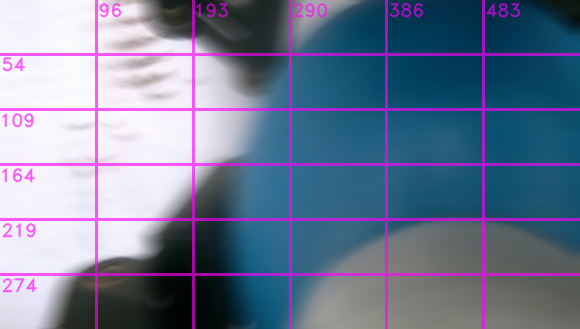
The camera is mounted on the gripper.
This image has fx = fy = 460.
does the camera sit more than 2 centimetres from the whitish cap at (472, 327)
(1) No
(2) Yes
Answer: 2
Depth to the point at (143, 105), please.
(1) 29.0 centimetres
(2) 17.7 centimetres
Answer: 1
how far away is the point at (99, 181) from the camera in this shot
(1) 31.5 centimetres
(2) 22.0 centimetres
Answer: 1
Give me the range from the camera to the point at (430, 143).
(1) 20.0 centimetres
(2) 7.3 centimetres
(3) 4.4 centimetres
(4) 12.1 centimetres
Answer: 2
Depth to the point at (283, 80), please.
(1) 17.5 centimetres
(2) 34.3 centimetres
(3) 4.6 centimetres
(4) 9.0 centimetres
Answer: 4
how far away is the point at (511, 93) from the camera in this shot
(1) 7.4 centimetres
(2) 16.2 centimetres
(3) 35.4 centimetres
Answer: 1
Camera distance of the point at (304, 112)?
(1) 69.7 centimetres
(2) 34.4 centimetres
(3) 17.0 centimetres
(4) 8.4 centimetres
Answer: 4
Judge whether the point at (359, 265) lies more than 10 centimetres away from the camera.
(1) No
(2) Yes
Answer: 1
